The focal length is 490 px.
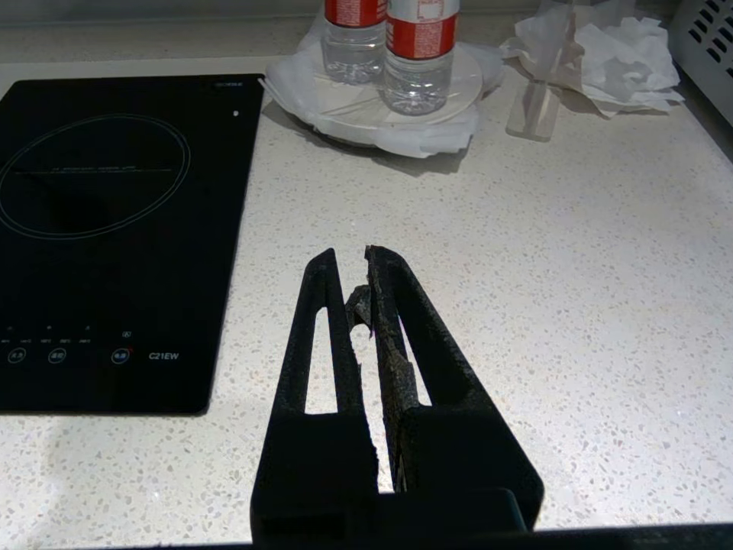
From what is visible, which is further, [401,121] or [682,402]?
[401,121]

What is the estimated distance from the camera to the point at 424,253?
40.2 centimetres

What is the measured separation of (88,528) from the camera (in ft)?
0.862

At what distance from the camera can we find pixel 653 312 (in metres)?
0.374

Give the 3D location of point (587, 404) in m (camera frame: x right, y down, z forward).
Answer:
(0.140, 0.083, 0.326)

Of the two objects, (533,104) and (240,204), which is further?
(533,104)

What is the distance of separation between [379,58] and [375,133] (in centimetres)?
10.2

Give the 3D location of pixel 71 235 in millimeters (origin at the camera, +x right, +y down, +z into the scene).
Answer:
(-251, -34, 396)

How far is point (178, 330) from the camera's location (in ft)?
1.127

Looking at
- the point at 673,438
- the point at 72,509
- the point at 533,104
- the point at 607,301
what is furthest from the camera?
the point at 533,104

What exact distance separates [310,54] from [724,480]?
502mm

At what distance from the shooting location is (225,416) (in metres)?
0.308

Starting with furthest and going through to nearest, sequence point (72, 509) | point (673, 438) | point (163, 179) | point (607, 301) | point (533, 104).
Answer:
point (533, 104)
point (163, 179)
point (607, 301)
point (673, 438)
point (72, 509)

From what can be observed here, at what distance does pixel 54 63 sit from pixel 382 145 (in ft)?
1.455

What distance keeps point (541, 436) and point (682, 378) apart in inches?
4.32

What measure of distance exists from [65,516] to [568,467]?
29.5cm

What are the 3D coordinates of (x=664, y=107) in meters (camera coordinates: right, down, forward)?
(0.304, -0.172, 0.530)

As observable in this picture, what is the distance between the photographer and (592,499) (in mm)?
290

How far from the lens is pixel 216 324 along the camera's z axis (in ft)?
1.141

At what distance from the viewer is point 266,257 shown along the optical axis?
0.393 m

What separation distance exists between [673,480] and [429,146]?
0.972 ft

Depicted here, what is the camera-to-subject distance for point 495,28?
59.5 centimetres
